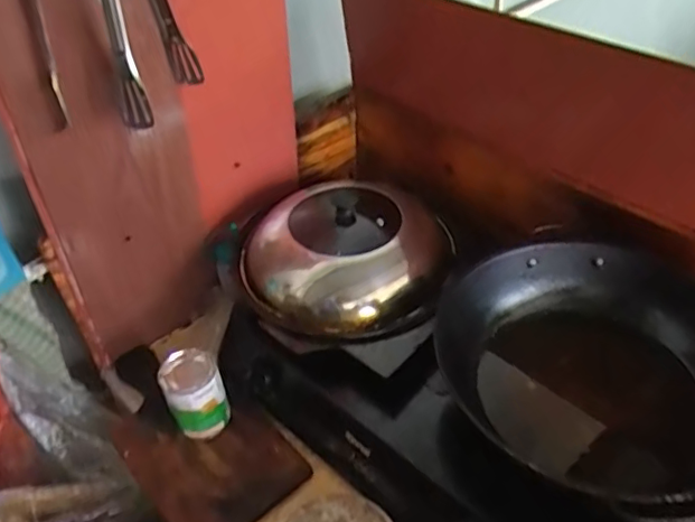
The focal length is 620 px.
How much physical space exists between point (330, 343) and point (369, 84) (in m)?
0.456

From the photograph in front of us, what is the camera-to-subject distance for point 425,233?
0.906m

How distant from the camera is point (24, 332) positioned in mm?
827

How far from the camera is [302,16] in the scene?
953 millimetres

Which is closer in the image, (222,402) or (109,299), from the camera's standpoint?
(222,402)

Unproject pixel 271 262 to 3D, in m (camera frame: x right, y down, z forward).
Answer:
(-0.107, 0.002, 0.880)

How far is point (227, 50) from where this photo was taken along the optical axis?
782mm

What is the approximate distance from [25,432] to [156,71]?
53.2 cm

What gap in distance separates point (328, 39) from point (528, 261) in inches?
20.12

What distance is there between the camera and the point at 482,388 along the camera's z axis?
2.319 feet

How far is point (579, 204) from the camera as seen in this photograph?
836 millimetres

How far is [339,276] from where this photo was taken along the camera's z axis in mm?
843

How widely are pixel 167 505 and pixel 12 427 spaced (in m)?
0.297

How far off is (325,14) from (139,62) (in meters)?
0.348

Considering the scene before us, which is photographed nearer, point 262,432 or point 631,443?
point 631,443

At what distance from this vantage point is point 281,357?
2.971 feet

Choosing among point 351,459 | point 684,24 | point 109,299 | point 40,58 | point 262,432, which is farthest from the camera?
point 684,24

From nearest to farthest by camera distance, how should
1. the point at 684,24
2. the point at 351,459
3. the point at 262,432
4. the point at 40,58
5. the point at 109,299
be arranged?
the point at 40,58 → the point at 351,459 → the point at 262,432 → the point at 109,299 → the point at 684,24

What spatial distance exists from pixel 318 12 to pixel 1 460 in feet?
2.669

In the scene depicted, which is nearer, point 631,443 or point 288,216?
point 631,443

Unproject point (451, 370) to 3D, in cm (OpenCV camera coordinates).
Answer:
(12.2, 12.8, 72.9)

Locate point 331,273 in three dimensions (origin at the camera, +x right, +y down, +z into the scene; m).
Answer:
(-0.021, 0.017, 0.844)

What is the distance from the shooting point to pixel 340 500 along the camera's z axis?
2.435 feet
